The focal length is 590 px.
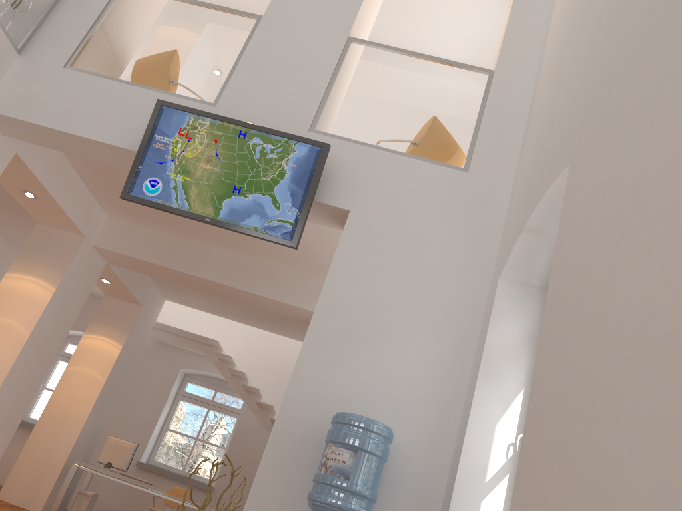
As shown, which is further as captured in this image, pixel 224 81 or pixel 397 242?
pixel 224 81

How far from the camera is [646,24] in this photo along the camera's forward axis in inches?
81.5

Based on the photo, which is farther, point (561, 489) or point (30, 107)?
point (30, 107)

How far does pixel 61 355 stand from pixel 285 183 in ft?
27.4

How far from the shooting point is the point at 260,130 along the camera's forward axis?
440 centimetres

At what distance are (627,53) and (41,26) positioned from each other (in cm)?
494

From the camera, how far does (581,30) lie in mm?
3383

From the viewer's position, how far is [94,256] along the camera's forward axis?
7130 millimetres

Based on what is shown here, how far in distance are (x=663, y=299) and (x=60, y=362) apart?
11.6m

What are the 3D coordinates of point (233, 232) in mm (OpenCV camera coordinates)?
(-1171, -250, 6432)

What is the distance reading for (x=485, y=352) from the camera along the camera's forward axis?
11.9 feet

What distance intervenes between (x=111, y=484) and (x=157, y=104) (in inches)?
290

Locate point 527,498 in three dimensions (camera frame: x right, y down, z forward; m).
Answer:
(0.59, 0.77, 1.88)

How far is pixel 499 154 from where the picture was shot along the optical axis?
4652 mm

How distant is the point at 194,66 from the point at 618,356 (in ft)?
14.7

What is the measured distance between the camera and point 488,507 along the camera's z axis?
324 centimetres

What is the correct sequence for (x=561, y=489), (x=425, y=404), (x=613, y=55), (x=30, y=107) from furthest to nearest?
(x=30, y=107) → (x=425, y=404) → (x=613, y=55) → (x=561, y=489)

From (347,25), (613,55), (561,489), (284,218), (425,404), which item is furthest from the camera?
(347,25)

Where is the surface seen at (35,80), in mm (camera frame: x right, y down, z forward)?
(-2557, -1469, 4945)

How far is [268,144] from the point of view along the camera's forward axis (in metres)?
4.39

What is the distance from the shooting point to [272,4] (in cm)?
536

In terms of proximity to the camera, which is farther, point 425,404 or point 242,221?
point 242,221

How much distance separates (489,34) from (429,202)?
412 centimetres
